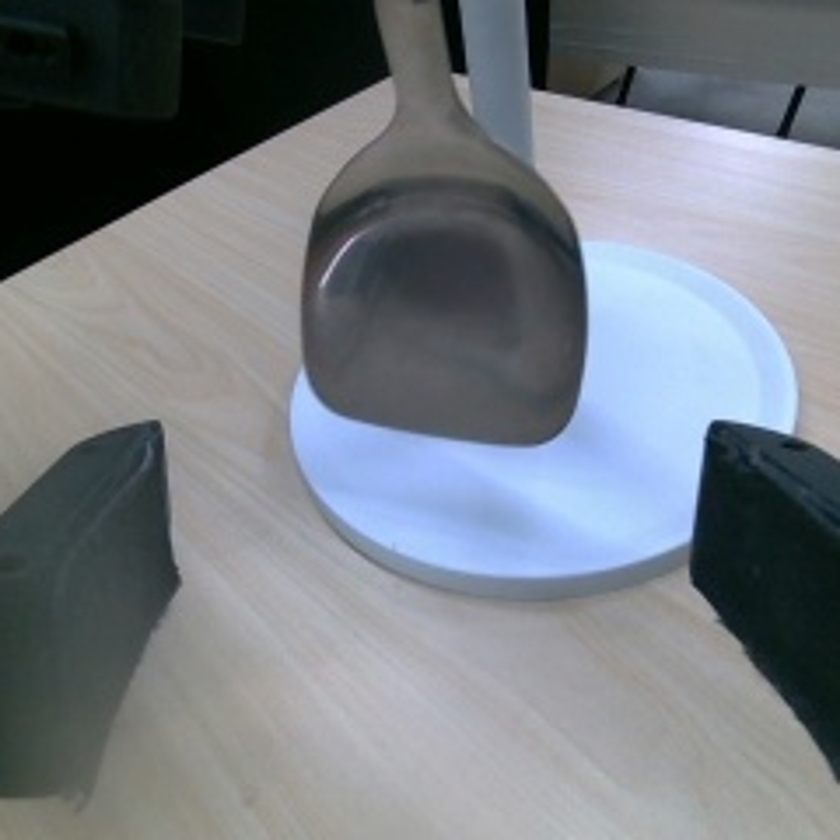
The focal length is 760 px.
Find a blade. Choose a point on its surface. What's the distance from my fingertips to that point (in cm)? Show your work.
Where the fingertips would meet: at (426, 463), depth ≈ 11.2 cm
Blade: at (449, 316), depth ≈ 22.6 cm
Ahead = object depth - fingertip depth = 22.6 - 11.2 = 11.4 cm
Right of the fingertips ≈ 1.6 cm
Down from the fingertips ≈ -3.7 cm
Distance = √(ahead² + right² + down²) = √(11.4² + 1.6² + (-3.7)²) = 12.1 cm
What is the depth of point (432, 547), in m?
0.271
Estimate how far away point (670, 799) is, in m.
0.208
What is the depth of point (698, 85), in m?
1.774
